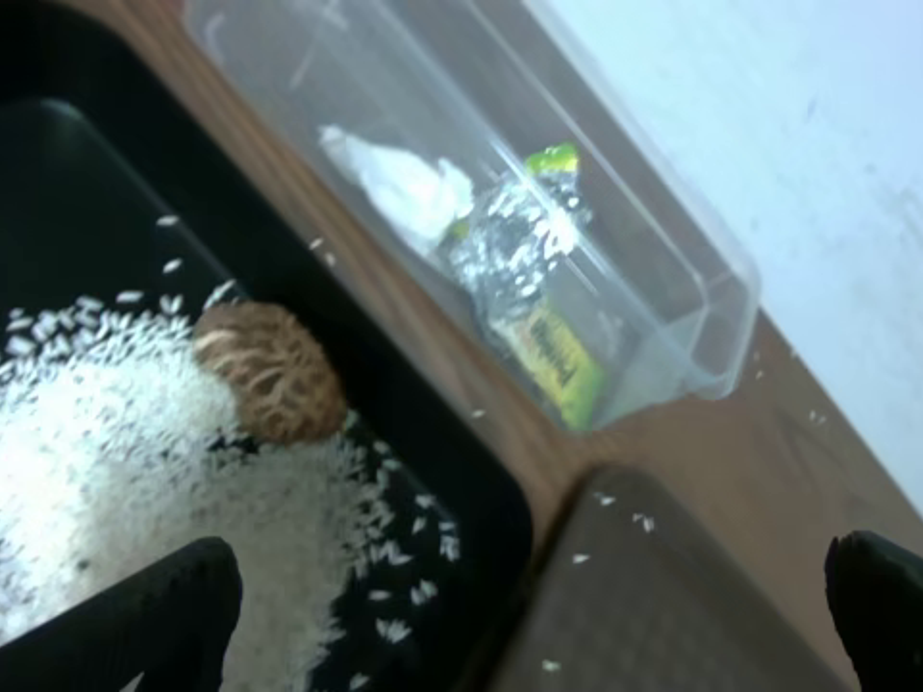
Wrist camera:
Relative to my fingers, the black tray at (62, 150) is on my left.
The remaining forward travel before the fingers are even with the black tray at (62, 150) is 6.7 in.
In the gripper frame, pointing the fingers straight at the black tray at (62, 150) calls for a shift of 7.0 in left and 1.4 in up.
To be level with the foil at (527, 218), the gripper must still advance 10.3 in.
